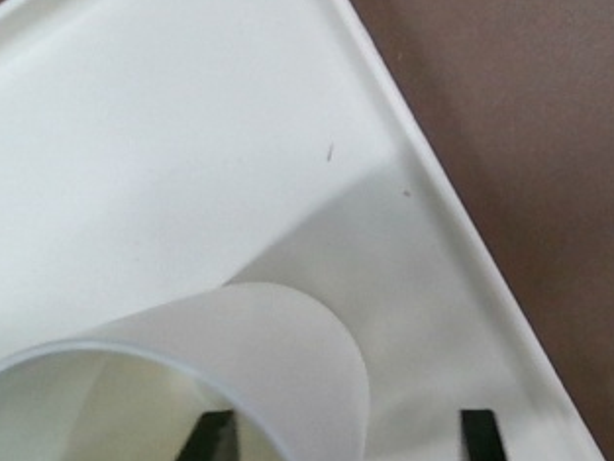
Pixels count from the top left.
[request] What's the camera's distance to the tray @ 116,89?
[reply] 21.0 cm
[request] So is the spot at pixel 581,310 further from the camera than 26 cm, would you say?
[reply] no
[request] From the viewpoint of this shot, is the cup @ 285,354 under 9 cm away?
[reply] no
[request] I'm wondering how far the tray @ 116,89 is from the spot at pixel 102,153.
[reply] 1.8 cm
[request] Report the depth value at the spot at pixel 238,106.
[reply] 20.2 cm
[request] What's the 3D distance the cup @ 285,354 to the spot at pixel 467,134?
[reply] 7.4 cm
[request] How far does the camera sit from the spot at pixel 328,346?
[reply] 18.4 cm
